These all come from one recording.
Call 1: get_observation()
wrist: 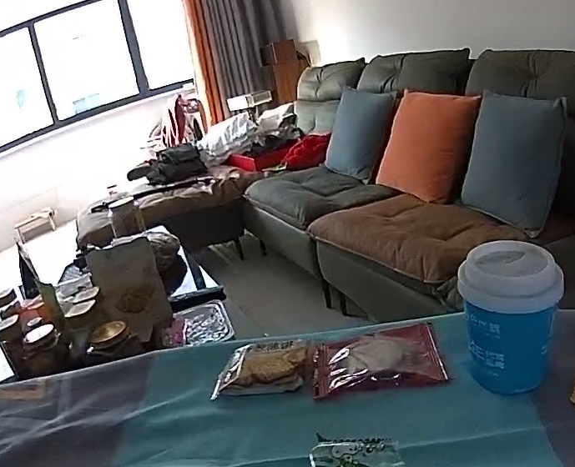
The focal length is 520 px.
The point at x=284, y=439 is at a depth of 0.3 meters.
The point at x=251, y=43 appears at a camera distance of 3.7 meters.
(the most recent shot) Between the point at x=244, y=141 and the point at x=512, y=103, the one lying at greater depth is the point at x=244, y=141.
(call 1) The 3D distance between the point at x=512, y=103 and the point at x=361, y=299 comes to 0.8 meters.
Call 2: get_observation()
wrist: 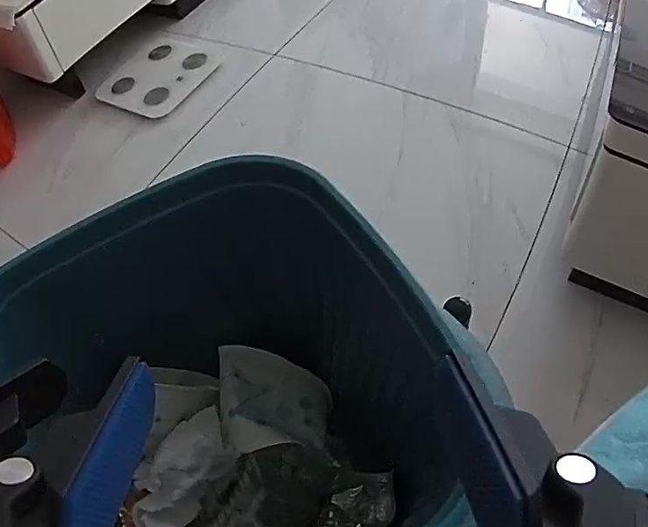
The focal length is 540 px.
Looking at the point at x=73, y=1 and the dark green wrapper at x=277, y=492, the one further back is the point at x=73, y=1.
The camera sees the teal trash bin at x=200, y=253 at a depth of 0.3 meters.
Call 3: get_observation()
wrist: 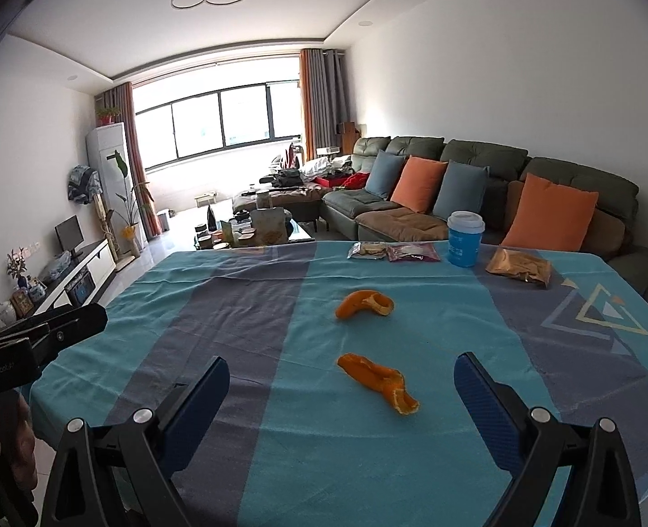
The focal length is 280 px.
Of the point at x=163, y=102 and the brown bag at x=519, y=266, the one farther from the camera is the point at x=163, y=102.
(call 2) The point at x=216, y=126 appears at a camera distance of 1.3 meters.
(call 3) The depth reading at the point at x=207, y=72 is 3.3 meters.
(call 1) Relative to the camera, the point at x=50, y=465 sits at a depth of 0.3 meters.
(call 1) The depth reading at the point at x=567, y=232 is 1.3 meters.
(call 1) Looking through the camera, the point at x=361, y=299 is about 1.6 meters away.
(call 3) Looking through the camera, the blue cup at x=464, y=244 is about 0.4 meters away.
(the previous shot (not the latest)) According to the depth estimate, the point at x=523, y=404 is 0.8 meters from the camera.
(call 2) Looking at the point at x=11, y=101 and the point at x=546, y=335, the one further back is the point at x=11, y=101.
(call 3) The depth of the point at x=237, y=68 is 3.5 meters.
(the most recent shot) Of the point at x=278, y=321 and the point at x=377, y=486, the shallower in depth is the point at x=377, y=486.
